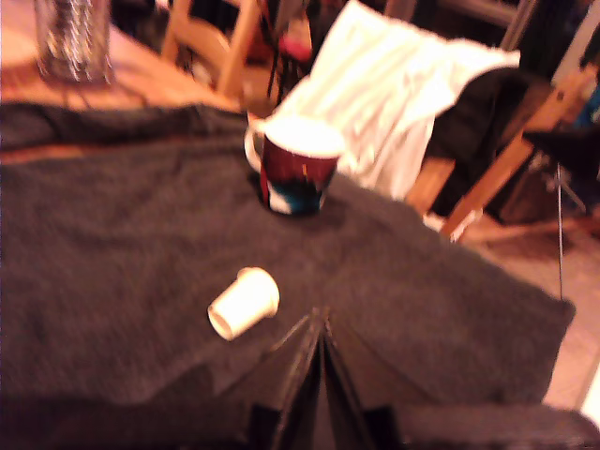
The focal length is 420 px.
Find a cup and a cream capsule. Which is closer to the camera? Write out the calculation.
Cup: pixel (298, 164), depth ≈ 40.0 cm
Cream capsule: pixel (245, 302), depth ≈ 29.2 cm
Comparison: 29.2 < 40.0
Answer: cream capsule
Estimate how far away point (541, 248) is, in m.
2.184
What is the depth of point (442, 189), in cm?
66.2
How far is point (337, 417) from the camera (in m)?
0.097
